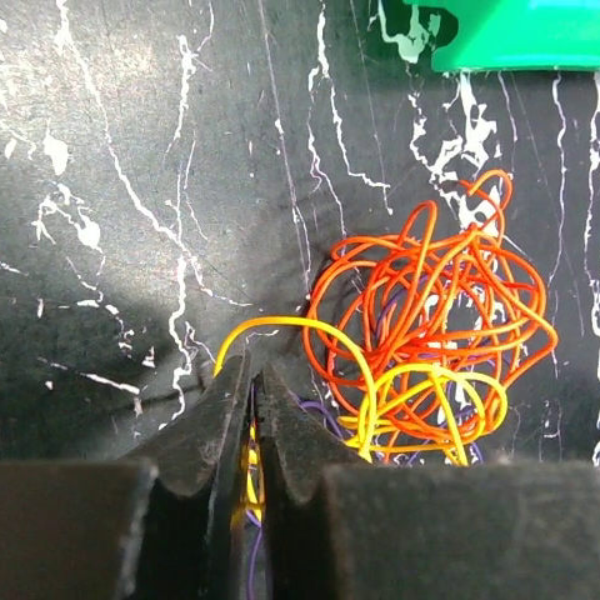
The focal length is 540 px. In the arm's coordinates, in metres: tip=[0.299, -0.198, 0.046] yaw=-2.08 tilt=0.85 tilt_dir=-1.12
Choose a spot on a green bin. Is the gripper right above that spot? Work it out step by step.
Green bin: pixel (519, 34)
Spot straight below the gripper: (200, 344)
Error right in the image ≈ 0.089 m
Error up in the image ≈ 0.095 m
Image right, in the arm's axes = (cos(yaw), sin(yaw)) = (cos(-2.08), sin(-2.08)) = (-0.487, -0.873)
Image up, in the arm's axes = (-sin(yaw), cos(yaw)) = (0.873, -0.487)
Move = error right * image right + error up * image up = 0.089 * (-0.487, -0.873) + 0.095 * (0.873, -0.487) = (0.040, -0.124) m
New position = tip + move = (0.299, -0.198) + (0.040, -0.124) = (0.339, -0.322) m
Length of the move = sqrt(0.040^2 + (-0.124)^2) = 0.130 m
Lined up (within 0.02 m)? 0.130 >= 0.02, so no
